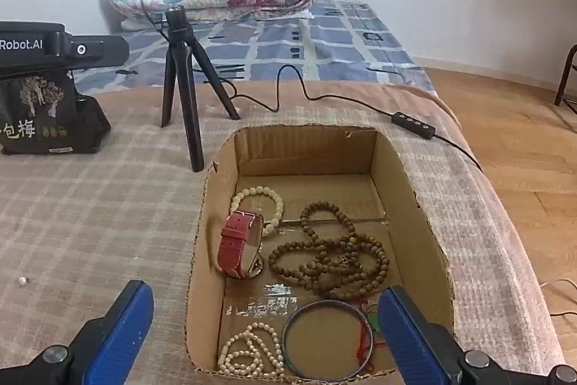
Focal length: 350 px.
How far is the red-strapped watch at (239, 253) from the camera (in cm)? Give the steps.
True span ≈ 5.5 cm
Opposite edges: (239, 278), (241, 210)
Span in pixels = sqrt((241 - 239)^2 + (278 - 210)^2) = 68 px
Depth = focal length * true span / span in pixels = 350 * 5.5 / 68 = 28.3 cm
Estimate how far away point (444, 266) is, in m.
0.219
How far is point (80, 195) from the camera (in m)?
0.400
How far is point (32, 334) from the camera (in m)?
0.251
